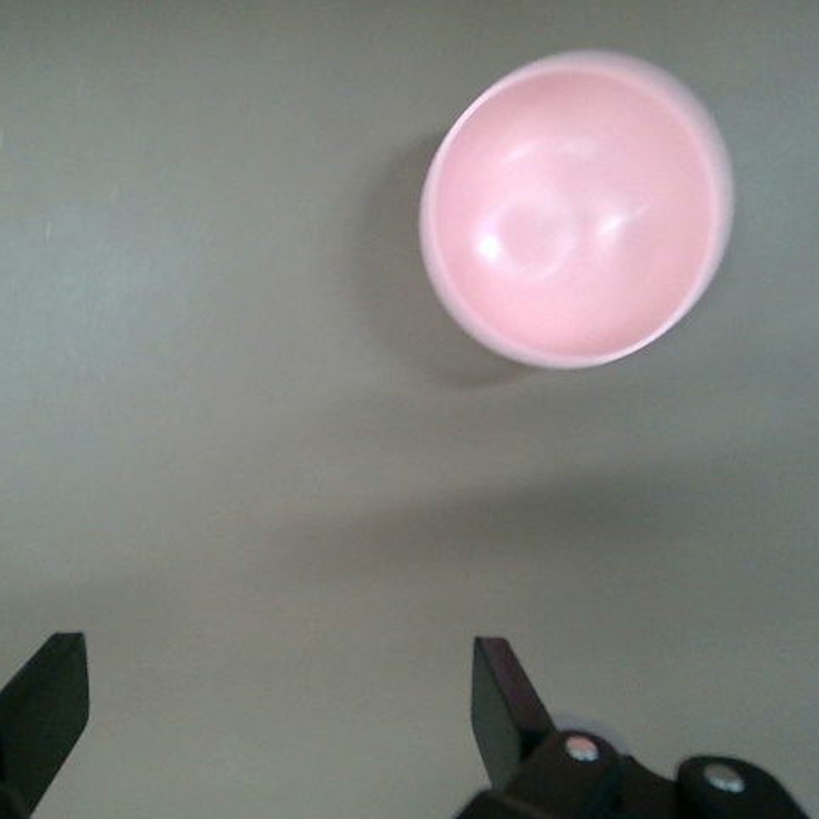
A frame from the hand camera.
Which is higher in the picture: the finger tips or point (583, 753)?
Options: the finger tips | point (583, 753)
the finger tips
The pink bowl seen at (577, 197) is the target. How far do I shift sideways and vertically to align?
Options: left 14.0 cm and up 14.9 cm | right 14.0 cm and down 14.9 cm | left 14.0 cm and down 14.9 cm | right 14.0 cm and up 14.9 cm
right 14.0 cm and up 14.9 cm
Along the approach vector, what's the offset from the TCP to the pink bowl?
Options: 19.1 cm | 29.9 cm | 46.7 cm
19.1 cm
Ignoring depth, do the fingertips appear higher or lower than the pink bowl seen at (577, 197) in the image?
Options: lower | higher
lower
